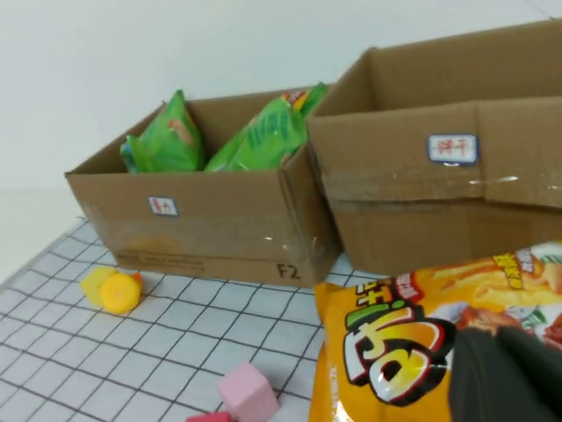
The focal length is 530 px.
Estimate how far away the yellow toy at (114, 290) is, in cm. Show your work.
Real size ≈ 7.4 cm
Edge pixels: (80, 283), (140, 296)
Apparent size = √((140 - 80)² + (296 - 283)²) = 61 px
Distance from the camera = focal length × real size / apparent size = 530 × 7.4 / 61 = 64.3 cm
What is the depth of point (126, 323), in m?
0.590
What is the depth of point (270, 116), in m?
0.545
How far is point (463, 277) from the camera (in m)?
0.382
